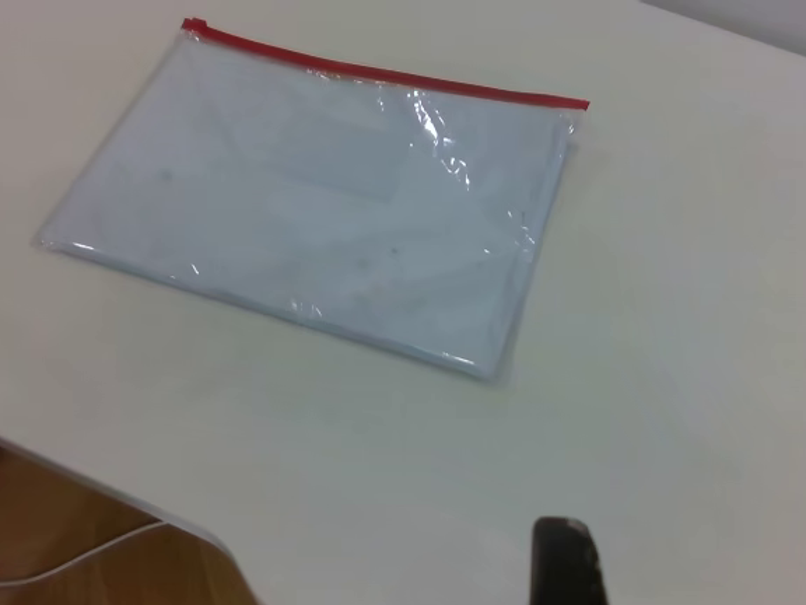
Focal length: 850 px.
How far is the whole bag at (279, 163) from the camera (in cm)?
62.0
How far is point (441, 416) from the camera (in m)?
0.52
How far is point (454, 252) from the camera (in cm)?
58.2
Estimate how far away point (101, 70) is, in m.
0.65
